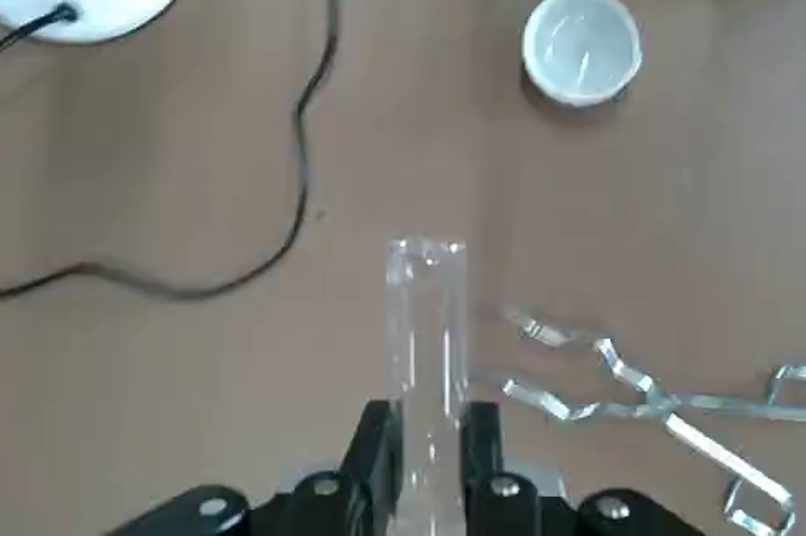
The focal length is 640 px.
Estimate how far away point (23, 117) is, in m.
0.365
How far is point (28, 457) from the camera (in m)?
0.366
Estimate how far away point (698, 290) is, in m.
0.397
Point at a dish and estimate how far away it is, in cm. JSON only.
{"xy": [583, 45], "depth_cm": 37.0}
